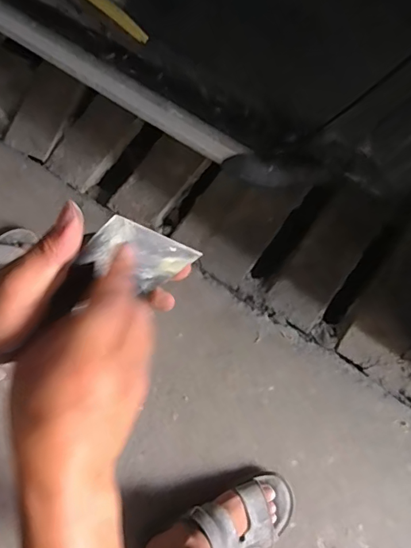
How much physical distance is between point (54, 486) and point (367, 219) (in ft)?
2.596

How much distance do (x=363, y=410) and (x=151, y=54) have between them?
2.162ft

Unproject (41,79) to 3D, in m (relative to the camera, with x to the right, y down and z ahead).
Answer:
(-0.378, -0.429, 1.005)

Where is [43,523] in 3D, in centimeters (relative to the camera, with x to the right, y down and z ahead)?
(-8.6, 13.1, 22.1)

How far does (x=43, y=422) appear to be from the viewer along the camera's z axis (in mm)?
224

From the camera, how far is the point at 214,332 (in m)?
0.816

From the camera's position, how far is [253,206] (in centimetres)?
97.0

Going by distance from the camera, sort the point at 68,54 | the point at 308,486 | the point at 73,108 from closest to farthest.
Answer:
the point at 68,54
the point at 308,486
the point at 73,108

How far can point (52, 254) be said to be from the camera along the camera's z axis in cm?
24.6

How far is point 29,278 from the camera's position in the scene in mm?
246

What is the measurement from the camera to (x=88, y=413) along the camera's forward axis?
0.754ft

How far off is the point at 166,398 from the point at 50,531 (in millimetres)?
571

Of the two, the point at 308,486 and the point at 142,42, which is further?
the point at 308,486

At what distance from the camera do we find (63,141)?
0.967 meters

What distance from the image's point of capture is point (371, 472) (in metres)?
0.803

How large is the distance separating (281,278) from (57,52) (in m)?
0.562

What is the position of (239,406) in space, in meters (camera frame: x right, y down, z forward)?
(0.049, 0.235, 0.807)

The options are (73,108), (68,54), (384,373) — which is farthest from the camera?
(73,108)

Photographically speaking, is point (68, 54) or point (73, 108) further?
point (73, 108)

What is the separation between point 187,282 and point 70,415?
636 mm

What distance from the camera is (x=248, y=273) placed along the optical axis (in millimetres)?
943

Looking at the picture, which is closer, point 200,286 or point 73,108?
point 200,286

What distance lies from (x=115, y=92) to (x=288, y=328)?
50.0 centimetres
